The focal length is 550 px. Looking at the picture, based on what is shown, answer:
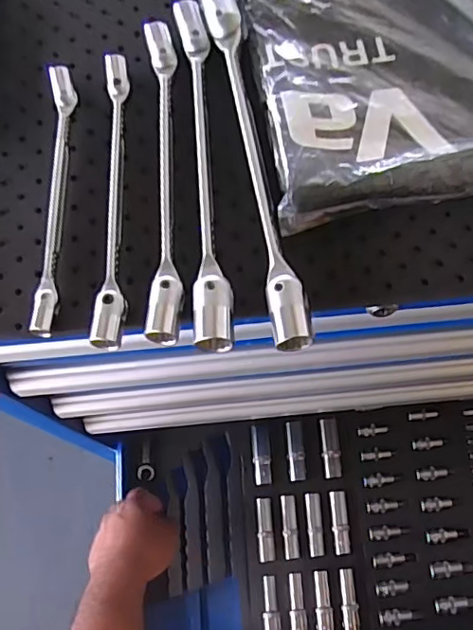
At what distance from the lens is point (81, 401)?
0.57 meters

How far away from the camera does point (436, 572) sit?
0.60 meters

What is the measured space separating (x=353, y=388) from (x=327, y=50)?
15.54 inches

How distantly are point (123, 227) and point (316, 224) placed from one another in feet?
0.40

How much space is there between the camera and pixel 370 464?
672 mm

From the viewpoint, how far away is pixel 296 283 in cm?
32.8

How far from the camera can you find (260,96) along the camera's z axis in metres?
0.39

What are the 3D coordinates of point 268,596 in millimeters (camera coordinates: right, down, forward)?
(38, 341, 622)

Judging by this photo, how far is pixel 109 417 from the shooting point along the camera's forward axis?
24.90 inches

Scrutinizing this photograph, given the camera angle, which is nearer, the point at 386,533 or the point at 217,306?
the point at 217,306

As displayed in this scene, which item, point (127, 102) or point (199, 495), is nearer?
point (127, 102)

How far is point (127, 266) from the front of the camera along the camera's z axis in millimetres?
365

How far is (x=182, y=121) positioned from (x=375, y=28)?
0.14 metres

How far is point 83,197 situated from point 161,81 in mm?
93

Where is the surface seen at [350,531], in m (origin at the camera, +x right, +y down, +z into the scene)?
(0.141, 0.269, 0.642)

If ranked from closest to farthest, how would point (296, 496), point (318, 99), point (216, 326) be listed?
point (216, 326)
point (318, 99)
point (296, 496)

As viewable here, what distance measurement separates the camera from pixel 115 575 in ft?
1.56

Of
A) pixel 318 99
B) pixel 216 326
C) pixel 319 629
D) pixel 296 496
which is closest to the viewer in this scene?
pixel 216 326

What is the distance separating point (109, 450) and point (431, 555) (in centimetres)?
42.3

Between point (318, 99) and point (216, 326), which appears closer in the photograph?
point (216, 326)

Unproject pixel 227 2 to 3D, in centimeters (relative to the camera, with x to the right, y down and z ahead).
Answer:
(-0.2, -20.0, 41.6)

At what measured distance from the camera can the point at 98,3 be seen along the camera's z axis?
0.46m

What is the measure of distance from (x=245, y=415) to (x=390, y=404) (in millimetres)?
186
